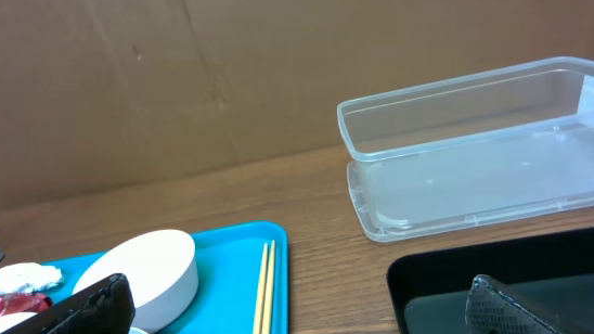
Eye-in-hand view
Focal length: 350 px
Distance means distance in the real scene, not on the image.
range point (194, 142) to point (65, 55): 244 mm
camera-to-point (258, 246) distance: 416 mm
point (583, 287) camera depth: 277 mm
